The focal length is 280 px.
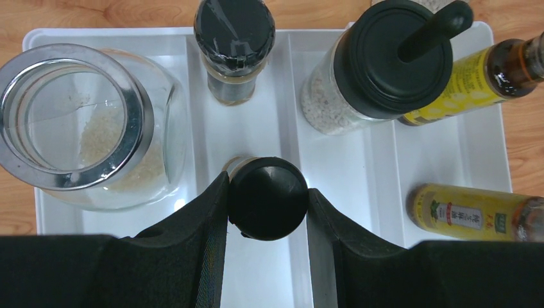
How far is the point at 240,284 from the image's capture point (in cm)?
23.7

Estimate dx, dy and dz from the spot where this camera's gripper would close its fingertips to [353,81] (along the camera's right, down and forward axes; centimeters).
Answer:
(4.3, -5.9, 0.1)

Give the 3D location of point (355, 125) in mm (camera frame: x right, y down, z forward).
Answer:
(57, -23, 200)

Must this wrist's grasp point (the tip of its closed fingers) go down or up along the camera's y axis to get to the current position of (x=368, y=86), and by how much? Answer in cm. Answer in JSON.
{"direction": "up", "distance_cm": 5.6}

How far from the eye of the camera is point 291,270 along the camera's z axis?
0.803ft

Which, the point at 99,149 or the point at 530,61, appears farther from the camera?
the point at 530,61

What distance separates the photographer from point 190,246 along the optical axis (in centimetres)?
6.8

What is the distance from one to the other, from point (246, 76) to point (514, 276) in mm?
148

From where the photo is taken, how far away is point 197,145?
0.773ft

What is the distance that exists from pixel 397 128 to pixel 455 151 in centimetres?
6.7

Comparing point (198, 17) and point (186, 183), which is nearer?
point (198, 17)

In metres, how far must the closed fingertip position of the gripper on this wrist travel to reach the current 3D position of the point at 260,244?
0.110

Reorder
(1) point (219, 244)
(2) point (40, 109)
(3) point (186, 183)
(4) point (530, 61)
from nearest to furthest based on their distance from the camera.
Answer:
(1) point (219, 244), (2) point (40, 109), (4) point (530, 61), (3) point (186, 183)

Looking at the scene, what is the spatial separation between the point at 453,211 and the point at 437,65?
0.119m

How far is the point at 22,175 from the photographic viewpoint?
12.1cm

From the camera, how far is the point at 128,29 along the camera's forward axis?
0.641 feet

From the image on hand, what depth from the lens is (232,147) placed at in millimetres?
241

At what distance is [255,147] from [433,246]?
21.4 centimetres

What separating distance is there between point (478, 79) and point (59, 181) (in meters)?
0.239

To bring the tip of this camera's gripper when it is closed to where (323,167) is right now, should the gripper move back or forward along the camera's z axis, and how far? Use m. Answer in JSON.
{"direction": "forward", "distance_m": 0.104}

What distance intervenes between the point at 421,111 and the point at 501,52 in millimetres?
73

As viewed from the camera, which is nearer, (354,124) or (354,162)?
(354,124)

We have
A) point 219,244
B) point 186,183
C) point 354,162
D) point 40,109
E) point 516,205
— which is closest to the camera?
point 219,244

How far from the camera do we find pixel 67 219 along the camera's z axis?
0.207 meters

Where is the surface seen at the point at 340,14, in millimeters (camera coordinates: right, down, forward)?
(61, -137, 265)

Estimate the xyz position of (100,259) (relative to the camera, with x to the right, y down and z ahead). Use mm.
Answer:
(-21, 12, 32)

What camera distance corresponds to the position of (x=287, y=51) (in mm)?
224
